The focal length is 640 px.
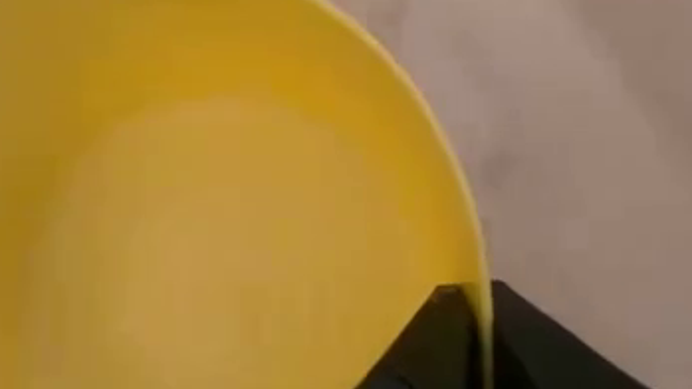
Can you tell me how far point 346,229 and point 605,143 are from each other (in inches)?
3.10

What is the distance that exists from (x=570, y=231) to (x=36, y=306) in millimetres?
127

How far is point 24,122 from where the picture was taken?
13.1cm

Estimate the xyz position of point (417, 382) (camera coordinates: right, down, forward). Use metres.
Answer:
(0.008, 0.020, 0.068)

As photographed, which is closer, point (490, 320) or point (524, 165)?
point (490, 320)

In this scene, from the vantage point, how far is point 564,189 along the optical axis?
16.4cm

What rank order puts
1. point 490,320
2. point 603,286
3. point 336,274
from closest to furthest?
point 490,320 → point 336,274 → point 603,286

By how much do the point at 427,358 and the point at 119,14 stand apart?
0.09 meters

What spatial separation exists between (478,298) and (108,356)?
90 millimetres

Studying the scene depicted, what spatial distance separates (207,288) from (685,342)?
0.388ft

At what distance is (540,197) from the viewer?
16.3 centimetres

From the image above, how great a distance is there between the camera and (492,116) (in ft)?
0.55

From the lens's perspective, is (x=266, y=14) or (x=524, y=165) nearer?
(x=266, y=14)

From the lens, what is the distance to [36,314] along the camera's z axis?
0.475 ft

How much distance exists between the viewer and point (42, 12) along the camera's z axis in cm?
11.6

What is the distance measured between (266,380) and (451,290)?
6.1 centimetres

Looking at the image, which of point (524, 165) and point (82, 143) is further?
point (524, 165)

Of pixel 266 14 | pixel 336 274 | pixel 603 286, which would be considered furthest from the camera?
pixel 603 286

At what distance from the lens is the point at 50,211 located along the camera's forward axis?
14.5 centimetres

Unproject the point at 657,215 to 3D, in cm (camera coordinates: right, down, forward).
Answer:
(8.2, 0.6, 16.2)

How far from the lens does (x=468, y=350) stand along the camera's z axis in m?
0.08

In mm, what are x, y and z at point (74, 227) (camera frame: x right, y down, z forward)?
(-60, 7, 147)

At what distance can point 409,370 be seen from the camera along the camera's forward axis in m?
0.07
